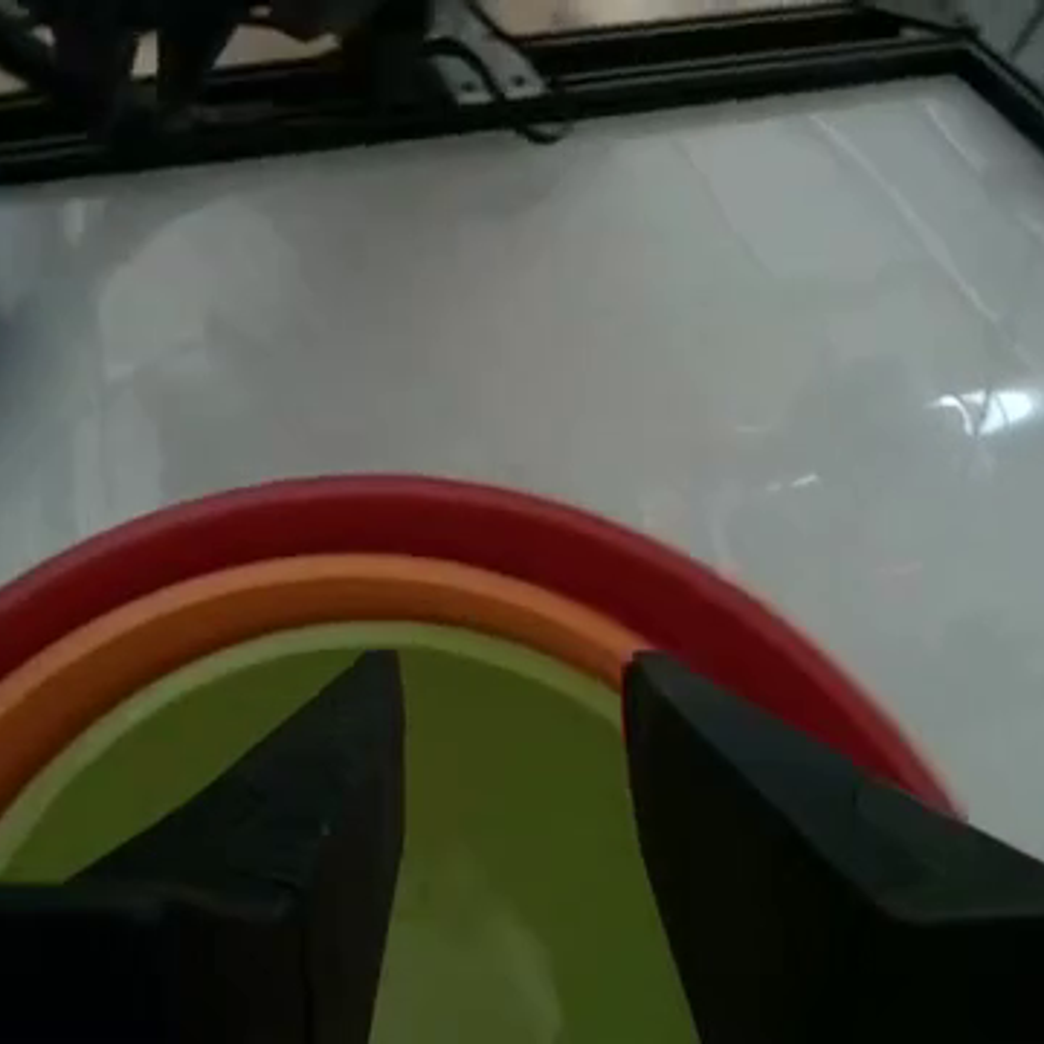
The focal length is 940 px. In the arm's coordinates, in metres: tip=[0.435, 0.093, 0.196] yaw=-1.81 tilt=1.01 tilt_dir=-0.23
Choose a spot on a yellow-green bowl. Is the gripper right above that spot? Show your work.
Yellow-green bowl: at (482, 842)
Going straight down, the gripper lands at: (466, 991)
Error right in the picture ≈ 0.005 m
Error up in the picture ≈ 0.034 m
Picture right, in the arm's axes = (cos(yaw), sin(yaw)) = (cos(-1.81), sin(-1.81)) = (-0.237, -0.972)
Picture up, in the arm's axes = (-sin(yaw), cos(yaw)) = (0.972, -0.237)
Move = error right · picture right + error up · picture up = 0.005 · (-0.237, -0.972) + 0.034 · (0.972, -0.237) = (0.032, -0.013) m
Goal = tip + move = (0.435, 0.093) + (0.032, -0.013) = (0.467, 0.080) m
Length of the move = √(0.032² + (-0.013)²) = 0.035 m
Lined up (within 0.02 m)? 0.035 ≥ 0.02, so no
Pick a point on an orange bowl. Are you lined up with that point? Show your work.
Orange bowl: at (111, 653)
Going straight down, the gripper lands at: (466, 991)
Error right in the picture ≈ -0.087 m
Error up in the picture ≈ 0.063 m
Picture right, in the arm's axes = (cos(yaw), sin(yaw)) = (cos(-1.81), sin(-1.81)) = (-0.237, -0.972)
Picture up, in the arm's axes = (-sin(yaw), cos(yaw)) = (0.972, -0.237)
Move = error right · picture right + error up · picture up = -0.087 · (-0.237, -0.972) + 0.063 · (0.972, -0.237) = (0.082, 0.070) m
Goal = tip + move = (0.435, 0.093) + (0.082, 0.070) = (0.517, 0.163) m
Length of the move = √(0.082² + 0.070²) = 0.108 m
Lined up (within 0.02 m)? 0.108 ≥ 0.02, so no
